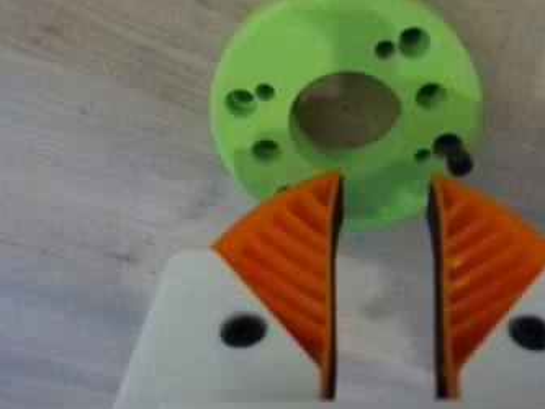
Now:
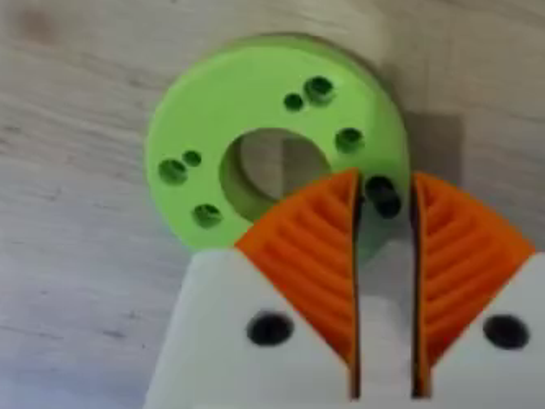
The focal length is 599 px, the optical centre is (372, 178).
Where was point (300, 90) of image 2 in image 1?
[395, 39]
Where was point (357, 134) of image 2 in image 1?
[439, 91]
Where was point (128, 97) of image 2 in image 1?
[191, 14]
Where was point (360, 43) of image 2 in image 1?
out of view
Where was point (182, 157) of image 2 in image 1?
[254, 90]
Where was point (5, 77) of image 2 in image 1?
out of view
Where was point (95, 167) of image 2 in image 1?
[139, 84]
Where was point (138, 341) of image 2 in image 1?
[149, 267]
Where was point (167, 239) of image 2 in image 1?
[203, 168]
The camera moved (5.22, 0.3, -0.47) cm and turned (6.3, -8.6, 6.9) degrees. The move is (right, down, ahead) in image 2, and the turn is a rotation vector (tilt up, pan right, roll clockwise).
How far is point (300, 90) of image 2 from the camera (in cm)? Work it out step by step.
In image 1: (395, 39)
Lens distortion: small
Corrected for the turn = (395, 39) rotated by (-6.3, 8.6, -6.9) degrees = (472, 98)
Shift in x = 472 - 300 = 172 px
Pixels from centre = 472 - 372 = 100 px
Depth = (focal length × move right - pixels from centre × move ahead) / shift = (599 × 5.22 - 100 × (-0.47)) / 172 = (3126.78 - (-47)) / 172 = 3173.78 / 172 = 18.5 cm
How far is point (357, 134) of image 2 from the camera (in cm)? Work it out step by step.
In image 1: (439, 91)
Lens distortion: small
Corrected for the turn = (439, 91) rotated by (-6.3, 8.6, -6.9) degrees = (524, 143)
Shift in x = 524 - 357 = 167 px
Pixels from centre = 524 - 372 = 152 px
Depth = (focal length × move right - pixels from centre × move ahead) / shift = (599 × 5.22 - 152 × (-0.47)) / 167 = (3126.78 - (-71.44)) / 167 = 3198.22 / 167 = 19.2 cm
